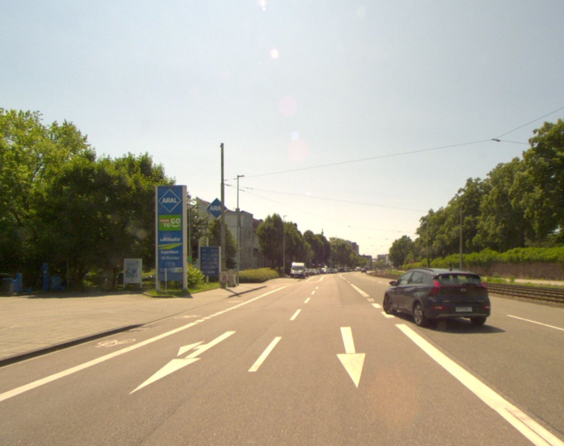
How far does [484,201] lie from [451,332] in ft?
157

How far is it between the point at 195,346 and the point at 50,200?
2468cm

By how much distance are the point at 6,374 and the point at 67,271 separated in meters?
33.9

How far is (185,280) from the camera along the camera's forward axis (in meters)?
25.0

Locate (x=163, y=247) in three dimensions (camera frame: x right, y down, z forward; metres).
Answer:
(-7.41, 1.68, 25.53)

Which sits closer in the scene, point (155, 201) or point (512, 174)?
point (155, 201)

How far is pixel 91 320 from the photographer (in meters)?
13.6

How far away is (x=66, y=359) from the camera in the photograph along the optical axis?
27.6ft

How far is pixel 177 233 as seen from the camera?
83.6 feet

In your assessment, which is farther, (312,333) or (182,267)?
(182,267)

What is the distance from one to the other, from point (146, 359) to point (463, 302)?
22.9 feet

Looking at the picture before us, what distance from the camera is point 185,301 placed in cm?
2043

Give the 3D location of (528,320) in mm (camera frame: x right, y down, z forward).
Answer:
(7753, 3015, 10776)

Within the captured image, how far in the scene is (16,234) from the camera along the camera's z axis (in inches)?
1239

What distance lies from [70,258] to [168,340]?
80.2ft

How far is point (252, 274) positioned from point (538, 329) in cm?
3854

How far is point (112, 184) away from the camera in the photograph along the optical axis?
30.4 meters

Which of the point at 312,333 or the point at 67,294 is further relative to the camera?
the point at 67,294

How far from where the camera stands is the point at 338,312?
13.7 metres

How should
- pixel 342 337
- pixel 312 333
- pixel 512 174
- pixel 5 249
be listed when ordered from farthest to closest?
pixel 512 174, pixel 5 249, pixel 312 333, pixel 342 337

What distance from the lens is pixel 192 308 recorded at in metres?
17.6

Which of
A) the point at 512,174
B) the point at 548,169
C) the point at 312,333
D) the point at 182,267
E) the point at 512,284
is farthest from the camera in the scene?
the point at 512,174

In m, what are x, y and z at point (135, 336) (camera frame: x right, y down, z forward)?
(-4.14, 3.31, 11.23)
